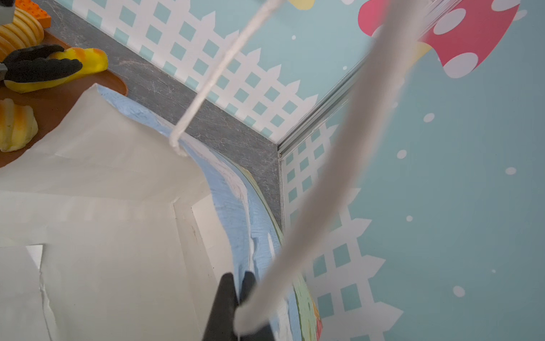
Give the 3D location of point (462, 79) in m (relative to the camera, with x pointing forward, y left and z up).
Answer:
(0.394, -0.278, 0.129)

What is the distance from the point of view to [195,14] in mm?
470

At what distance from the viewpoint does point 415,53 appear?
0.48m

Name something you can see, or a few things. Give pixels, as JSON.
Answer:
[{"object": "paper bag", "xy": [87, 245]}]

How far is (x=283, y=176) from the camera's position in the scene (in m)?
0.68

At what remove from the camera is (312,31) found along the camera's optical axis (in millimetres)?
511

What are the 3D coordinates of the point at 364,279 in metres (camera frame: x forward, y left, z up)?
(0.388, -0.130, -0.147)

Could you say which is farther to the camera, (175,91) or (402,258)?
(175,91)

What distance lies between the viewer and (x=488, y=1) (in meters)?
0.41

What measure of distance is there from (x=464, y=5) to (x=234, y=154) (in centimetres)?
47.6

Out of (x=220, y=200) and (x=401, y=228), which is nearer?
(x=220, y=200)

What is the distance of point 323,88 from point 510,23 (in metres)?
0.31

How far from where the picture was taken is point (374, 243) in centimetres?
39.8

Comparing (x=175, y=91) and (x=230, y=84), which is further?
(x=230, y=84)

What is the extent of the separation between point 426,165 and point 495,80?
132 millimetres

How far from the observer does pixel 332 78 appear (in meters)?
0.59

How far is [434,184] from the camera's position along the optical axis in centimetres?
36.5

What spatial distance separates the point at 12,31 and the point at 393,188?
587 millimetres
